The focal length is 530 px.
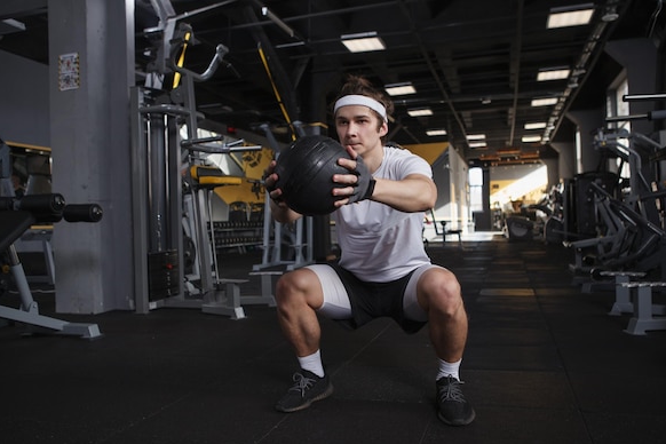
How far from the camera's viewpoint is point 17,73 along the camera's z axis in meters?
6.89

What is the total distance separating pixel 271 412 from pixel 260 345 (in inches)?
34.8

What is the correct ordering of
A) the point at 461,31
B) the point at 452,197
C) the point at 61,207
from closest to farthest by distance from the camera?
1. the point at 61,207
2. the point at 461,31
3. the point at 452,197

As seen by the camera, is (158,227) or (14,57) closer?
(158,227)

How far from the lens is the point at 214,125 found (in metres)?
11.9

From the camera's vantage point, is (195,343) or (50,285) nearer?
(195,343)

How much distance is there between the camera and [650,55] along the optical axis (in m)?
7.41

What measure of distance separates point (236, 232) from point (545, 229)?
19.9 ft

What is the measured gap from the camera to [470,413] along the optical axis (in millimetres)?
1376

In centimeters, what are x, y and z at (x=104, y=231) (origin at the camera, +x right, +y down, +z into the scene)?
(-141, 6, 329)

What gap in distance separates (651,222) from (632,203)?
1.74 ft

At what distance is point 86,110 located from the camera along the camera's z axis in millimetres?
3264

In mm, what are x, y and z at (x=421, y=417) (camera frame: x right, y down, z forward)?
(236, 520, 1415)

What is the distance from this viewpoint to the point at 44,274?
558 centimetres

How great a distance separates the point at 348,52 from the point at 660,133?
415 centimetres

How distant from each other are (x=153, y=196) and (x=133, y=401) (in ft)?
6.65

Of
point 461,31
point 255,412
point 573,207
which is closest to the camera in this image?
point 255,412

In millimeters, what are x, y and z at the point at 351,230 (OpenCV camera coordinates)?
(56, 26, 1585)

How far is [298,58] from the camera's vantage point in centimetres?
780

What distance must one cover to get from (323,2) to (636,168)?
11.9ft

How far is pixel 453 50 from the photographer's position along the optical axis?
8.17 metres

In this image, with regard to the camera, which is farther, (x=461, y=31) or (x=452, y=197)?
(x=452, y=197)

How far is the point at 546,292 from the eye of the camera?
3.95 m
